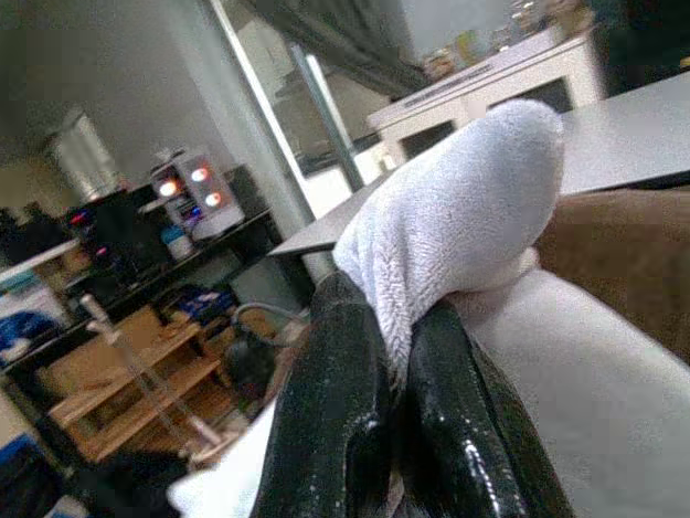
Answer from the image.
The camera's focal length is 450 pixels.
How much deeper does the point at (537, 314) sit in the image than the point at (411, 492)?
About 35 mm.

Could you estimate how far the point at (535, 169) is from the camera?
About 85 mm.

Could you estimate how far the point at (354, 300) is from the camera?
About 74 mm.

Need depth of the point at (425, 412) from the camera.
About 63 mm.

